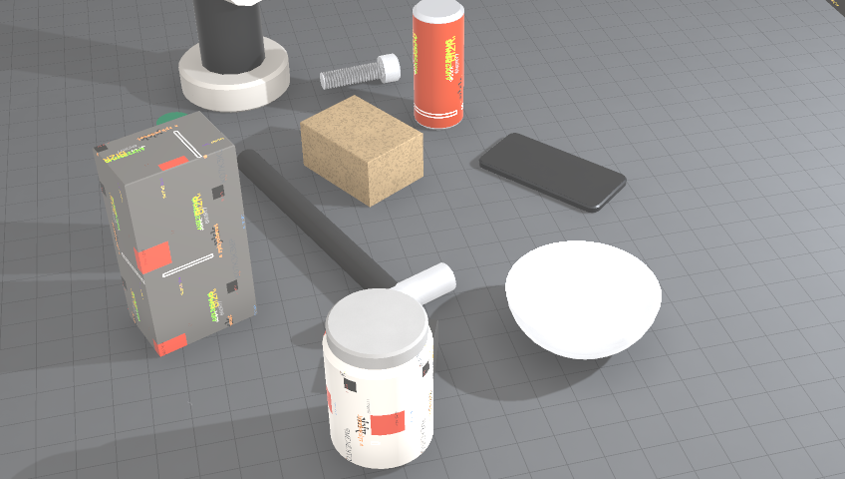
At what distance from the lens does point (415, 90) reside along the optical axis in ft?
4.077

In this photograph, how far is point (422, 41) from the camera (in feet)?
3.914

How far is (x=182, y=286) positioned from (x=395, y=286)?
18.1 centimetres

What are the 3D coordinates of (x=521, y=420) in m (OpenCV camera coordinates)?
(0.079, 0.143, 0.931)

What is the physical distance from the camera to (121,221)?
92.9cm

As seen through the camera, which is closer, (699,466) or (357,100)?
(699,466)

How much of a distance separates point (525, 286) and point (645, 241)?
153 mm

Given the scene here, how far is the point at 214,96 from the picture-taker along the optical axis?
4.180 ft

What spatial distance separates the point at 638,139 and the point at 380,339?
51.5 cm

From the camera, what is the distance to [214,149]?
0.916m

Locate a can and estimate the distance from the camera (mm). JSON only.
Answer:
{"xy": [438, 63], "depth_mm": 1202}

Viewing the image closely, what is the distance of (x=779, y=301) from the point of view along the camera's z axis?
103.7 cm

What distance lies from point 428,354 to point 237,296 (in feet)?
0.757

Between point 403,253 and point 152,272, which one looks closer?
point 152,272

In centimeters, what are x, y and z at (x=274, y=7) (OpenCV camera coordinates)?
(-18.7, -29.2, 148.0)

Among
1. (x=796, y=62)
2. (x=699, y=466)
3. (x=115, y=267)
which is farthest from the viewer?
(x=796, y=62)

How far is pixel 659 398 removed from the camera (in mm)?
947

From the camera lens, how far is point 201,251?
37.67 inches
